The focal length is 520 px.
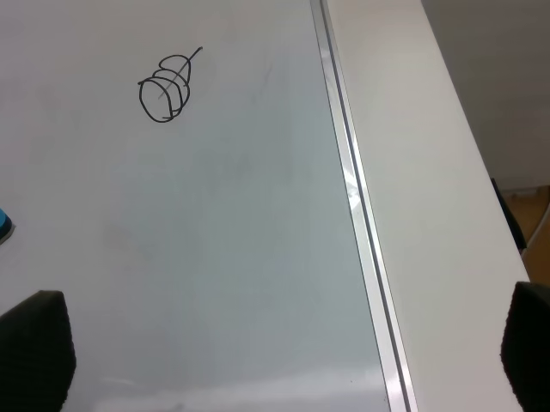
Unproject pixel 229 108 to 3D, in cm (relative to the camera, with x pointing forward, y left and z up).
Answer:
(46.4, 3.9, 9.0)

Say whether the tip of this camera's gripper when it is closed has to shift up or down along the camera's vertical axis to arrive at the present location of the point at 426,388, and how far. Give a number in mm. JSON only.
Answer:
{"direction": "down", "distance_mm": 86}

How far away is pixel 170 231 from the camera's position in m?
0.406

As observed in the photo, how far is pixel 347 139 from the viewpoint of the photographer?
449 mm

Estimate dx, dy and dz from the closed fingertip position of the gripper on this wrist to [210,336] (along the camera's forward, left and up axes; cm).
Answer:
(24.0, 4.8, -5.8)

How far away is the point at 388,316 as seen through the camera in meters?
0.369

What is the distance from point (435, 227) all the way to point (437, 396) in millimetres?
130

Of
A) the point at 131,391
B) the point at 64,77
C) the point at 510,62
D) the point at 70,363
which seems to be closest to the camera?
the point at 70,363

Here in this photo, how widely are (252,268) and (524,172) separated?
755 millimetres

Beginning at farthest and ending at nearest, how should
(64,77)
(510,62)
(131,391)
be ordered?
1. (510,62)
2. (64,77)
3. (131,391)

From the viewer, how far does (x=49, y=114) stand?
460 mm

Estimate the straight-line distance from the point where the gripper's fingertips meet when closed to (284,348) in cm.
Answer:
24.4

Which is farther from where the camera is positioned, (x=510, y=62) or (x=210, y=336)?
(x=510, y=62)

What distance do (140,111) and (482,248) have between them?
1.010 feet

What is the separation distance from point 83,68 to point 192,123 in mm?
124

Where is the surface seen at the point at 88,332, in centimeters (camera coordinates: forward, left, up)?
(36.2, 12.8, -8.6)

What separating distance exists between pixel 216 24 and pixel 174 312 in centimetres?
30.0

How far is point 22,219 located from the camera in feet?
1.341

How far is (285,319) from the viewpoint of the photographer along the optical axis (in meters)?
0.367

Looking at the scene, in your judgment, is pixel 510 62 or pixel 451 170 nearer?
pixel 451 170

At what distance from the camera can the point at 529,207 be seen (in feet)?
4.197

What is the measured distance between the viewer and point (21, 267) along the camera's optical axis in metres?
0.389

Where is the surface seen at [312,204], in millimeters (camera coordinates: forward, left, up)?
(417, -32, 4)

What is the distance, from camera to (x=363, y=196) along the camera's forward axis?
16.60 inches

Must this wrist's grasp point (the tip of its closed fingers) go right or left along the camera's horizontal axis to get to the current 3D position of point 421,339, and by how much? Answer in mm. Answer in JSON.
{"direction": "right", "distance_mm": 97}

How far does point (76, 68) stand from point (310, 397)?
362mm

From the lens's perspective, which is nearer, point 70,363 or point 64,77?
point 70,363
